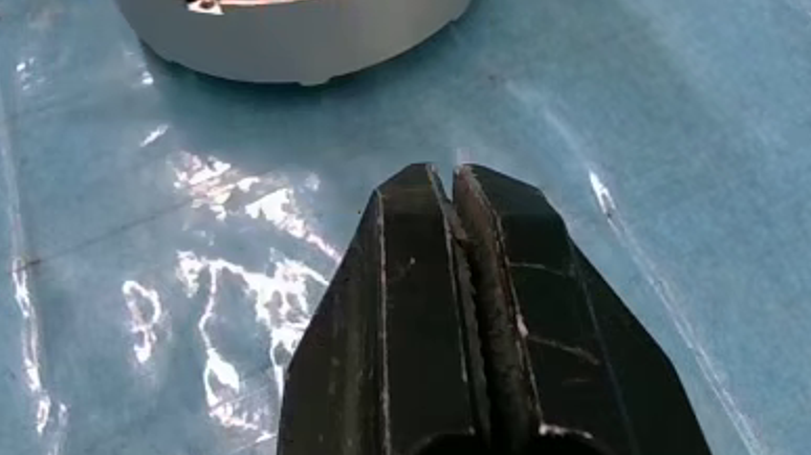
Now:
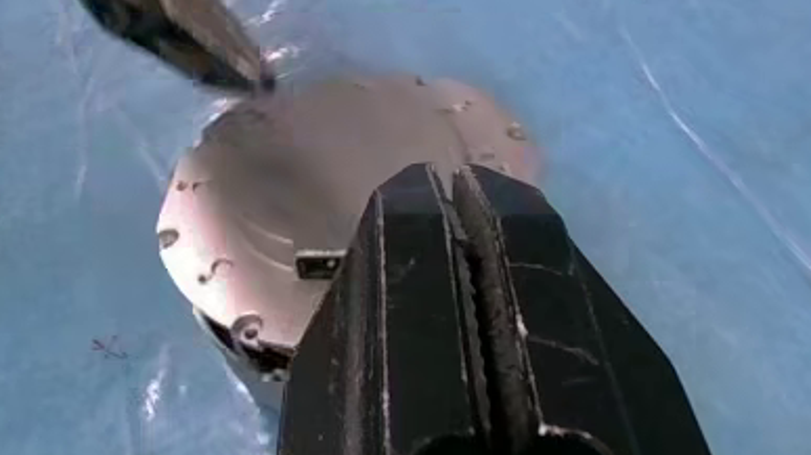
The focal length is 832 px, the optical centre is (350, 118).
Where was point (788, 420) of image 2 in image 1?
[722, 94]
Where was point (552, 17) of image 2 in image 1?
out of view
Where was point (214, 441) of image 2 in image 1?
[97, 99]
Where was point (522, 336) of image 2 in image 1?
on the gripper
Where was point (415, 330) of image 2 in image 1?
on the gripper
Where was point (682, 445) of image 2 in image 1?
on the gripper
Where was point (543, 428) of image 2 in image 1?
on the gripper
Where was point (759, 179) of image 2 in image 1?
out of view
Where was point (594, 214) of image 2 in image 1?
out of view
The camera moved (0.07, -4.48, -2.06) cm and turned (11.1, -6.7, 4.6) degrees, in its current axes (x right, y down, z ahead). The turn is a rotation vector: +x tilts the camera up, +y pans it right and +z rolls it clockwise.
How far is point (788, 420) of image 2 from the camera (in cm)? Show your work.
In image 1: (722, 94)
Lens distortion: small
Corrected for the turn = (722, 94) rotated by (-11.1, 6.7, -4.6) degrees = (854, 224)
Shift in y = 224 − 420 = -196 px
Pixels from centre = 224 − 118 = 106 px
Depth = (focal length × move down − pixels from centre × move ahead) ÷ shift = (832 × (-4.48) − 106 × (-2.06)) ÷ (-196) = (-3727.36 − (-218.36)) ÷ (-196) = -3509 ÷ (-196) = 17.9 cm
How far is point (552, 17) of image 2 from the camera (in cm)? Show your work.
In image 1: out of view, so can't triangulate
Estimated depth ≈ 28.9 cm
